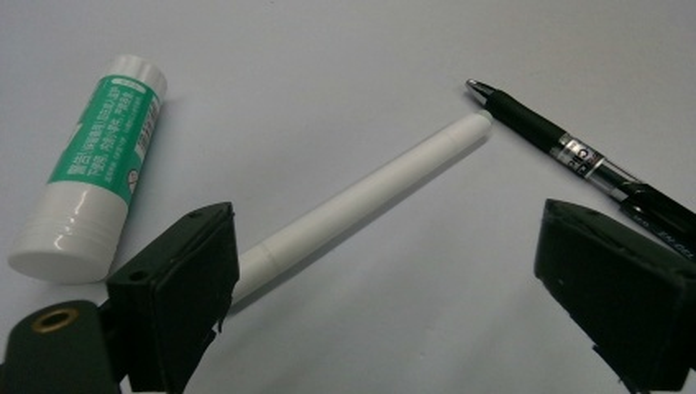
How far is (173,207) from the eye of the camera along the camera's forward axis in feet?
0.467

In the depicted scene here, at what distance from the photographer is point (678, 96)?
19.4 centimetres

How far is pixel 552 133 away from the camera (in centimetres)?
16.1

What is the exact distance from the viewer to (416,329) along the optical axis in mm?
120

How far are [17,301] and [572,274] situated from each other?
16.7 centimetres

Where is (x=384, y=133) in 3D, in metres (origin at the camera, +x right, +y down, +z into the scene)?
(0.017, -0.030, 0.170)

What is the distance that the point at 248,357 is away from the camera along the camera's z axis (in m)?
0.113

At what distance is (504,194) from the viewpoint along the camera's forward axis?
0.500 ft

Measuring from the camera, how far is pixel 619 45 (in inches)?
8.70

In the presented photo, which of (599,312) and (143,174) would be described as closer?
(599,312)

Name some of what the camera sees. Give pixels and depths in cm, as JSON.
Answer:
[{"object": "white stick", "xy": [361, 196], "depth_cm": 13.8}, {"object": "pen", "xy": [575, 151], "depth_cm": 15.6}]

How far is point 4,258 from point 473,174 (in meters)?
0.185

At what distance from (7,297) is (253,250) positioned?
0.085 m

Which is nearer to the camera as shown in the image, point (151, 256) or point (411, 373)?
point (151, 256)

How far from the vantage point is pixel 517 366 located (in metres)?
0.114

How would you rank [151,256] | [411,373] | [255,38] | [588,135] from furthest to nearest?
[255,38], [588,135], [411,373], [151,256]

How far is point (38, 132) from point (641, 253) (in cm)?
22.2

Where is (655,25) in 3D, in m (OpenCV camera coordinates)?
(0.205, -0.115, 0.237)
